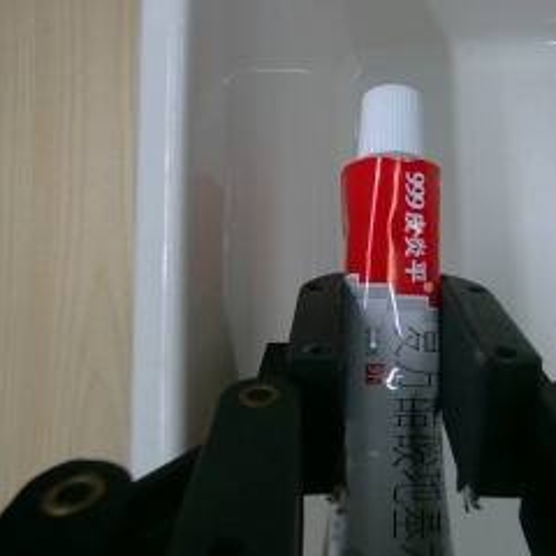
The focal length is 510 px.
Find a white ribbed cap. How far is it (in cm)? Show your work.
Pixel: (390, 133)
Edge pixels: (360, 121), (420, 121)
Span in the image = 420 - 360 = 60 px
Real span ≈ 1.5 cm
Distance = focal length * real span / span in the image = 510 * 1.5 / 60 = 12.8 cm
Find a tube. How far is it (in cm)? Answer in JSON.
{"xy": [390, 515], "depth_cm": 8.6}
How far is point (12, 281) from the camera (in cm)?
21.3
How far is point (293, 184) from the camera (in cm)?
20.3
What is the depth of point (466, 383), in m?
0.082
